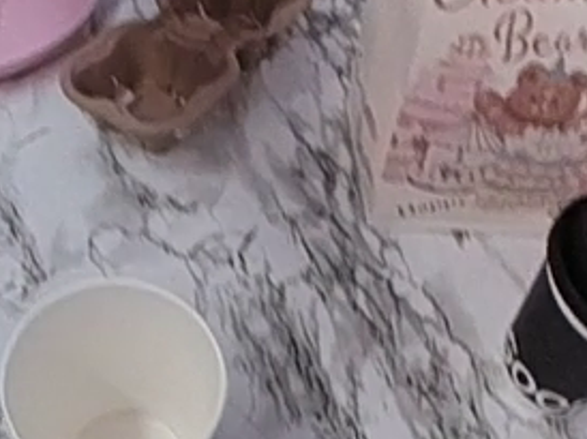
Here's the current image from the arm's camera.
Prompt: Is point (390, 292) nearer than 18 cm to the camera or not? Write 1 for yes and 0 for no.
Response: 0

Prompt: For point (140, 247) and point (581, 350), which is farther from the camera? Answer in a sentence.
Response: Point (140, 247) is farther.

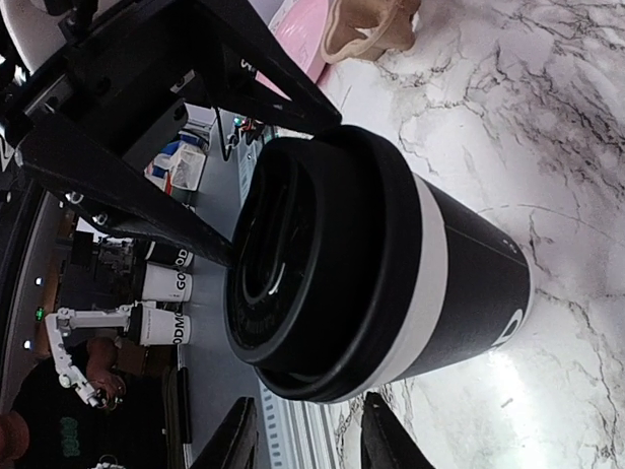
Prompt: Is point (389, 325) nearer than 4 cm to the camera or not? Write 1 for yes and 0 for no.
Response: 0

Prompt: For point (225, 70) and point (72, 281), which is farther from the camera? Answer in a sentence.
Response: Point (72, 281) is farther.

